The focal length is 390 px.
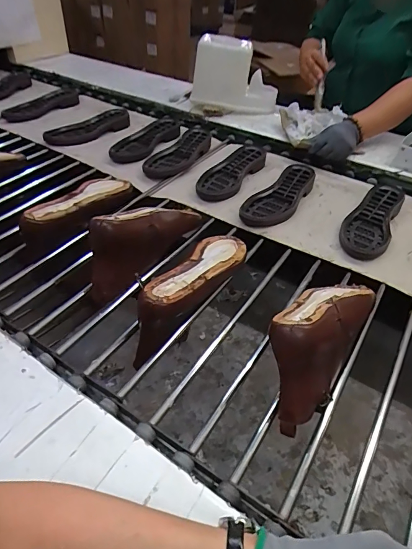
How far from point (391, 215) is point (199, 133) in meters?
0.57

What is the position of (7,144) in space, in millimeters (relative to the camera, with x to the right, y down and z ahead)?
(-536, -352, 1059)

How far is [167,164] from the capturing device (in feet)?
3.28

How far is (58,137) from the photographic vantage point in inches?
41.22

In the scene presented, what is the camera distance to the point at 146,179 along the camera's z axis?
3.140ft

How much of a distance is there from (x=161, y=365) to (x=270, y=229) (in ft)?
1.12

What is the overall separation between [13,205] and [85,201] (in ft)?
0.68

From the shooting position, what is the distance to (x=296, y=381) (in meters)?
0.48

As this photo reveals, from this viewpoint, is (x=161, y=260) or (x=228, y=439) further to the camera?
(x=161, y=260)

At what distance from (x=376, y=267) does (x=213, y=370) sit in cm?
35.4

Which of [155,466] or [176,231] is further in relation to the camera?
[176,231]

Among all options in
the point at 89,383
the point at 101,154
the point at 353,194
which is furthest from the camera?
the point at 101,154

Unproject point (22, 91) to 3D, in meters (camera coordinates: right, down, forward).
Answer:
(-0.665, -0.663, 1.422)

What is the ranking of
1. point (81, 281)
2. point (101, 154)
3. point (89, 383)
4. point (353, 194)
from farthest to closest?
point (101, 154) > point (353, 194) > point (81, 281) > point (89, 383)

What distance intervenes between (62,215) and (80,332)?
0.797 feet

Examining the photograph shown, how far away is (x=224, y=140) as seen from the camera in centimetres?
115.7

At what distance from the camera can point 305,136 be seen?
1.06 metres

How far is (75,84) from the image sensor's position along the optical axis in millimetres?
1391

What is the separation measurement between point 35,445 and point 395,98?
3.778 feet

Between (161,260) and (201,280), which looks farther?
(161,260)

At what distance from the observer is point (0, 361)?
486 millimetres

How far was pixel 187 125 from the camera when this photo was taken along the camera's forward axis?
1.23 meters

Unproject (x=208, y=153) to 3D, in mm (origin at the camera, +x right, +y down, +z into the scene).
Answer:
(6, -332, 1084)
